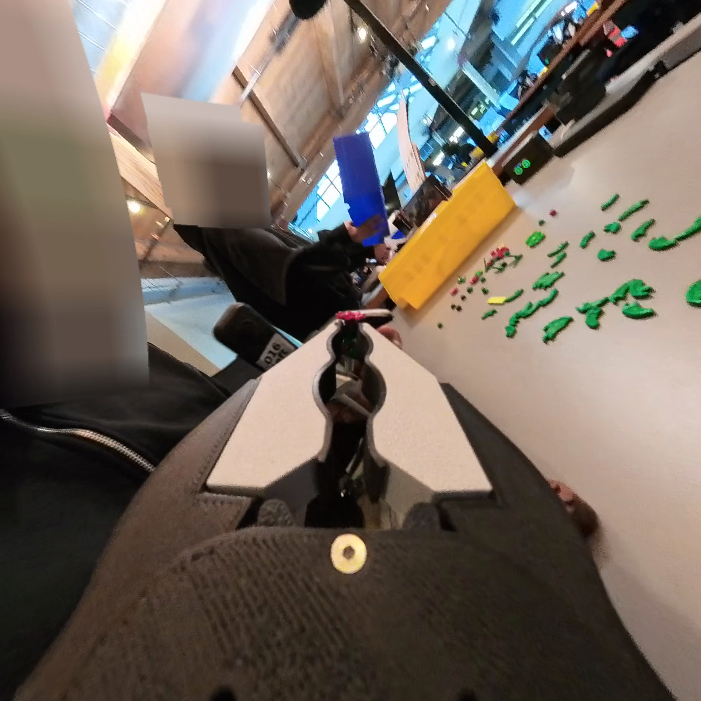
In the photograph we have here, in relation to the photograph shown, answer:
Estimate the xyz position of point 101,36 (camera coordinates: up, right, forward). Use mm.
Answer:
(1931, -1534, 1810)

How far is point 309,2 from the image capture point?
1442 mm

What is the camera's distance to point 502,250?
0.42m

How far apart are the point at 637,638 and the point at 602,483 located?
0.162ft

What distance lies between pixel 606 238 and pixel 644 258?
0.206 ft

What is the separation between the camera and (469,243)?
1.874 feet

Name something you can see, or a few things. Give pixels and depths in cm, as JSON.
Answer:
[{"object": "yellow bin", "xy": [447, 242], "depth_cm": 57.0}]

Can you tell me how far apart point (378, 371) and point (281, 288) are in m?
0.71

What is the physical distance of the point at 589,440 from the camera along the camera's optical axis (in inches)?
5.40

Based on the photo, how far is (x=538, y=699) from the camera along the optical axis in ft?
0.12

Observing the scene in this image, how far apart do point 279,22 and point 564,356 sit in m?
4.77

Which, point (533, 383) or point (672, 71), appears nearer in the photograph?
point (533, 383)

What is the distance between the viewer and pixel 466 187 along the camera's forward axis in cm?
53.9

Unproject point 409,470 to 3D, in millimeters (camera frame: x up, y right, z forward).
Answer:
(-28, 13, 68)

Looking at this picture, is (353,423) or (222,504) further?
(353,423)

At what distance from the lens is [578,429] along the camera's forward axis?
0.474 feet

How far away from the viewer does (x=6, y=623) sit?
0.15 metres

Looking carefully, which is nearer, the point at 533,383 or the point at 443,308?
the point at 533,383
